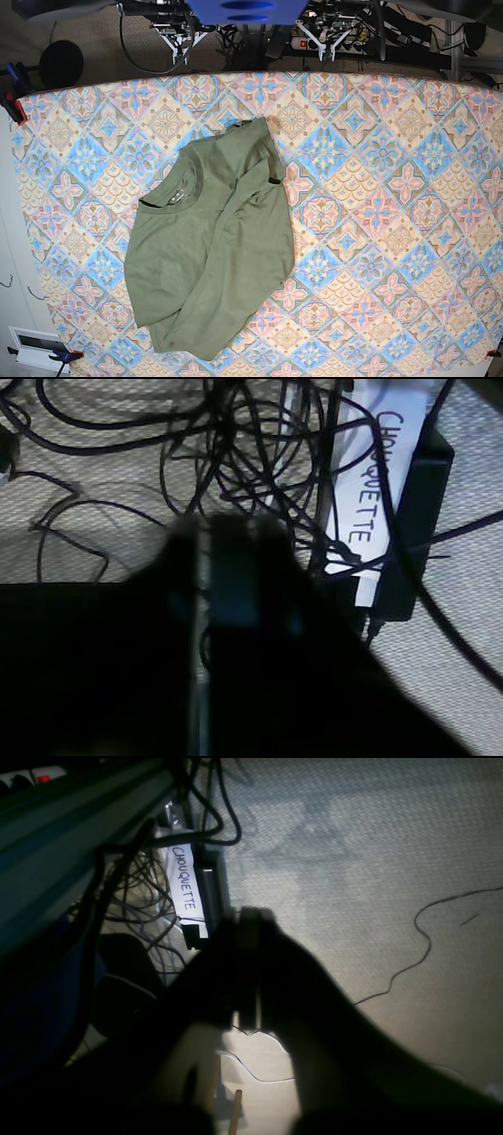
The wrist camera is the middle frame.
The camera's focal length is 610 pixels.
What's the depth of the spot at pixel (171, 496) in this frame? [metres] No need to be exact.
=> 0.67
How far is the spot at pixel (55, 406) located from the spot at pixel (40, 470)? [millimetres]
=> 73
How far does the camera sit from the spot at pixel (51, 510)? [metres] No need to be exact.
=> 0.67
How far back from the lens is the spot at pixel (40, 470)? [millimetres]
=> 649
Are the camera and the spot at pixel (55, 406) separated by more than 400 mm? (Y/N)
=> Y
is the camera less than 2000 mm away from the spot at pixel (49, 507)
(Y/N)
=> Y
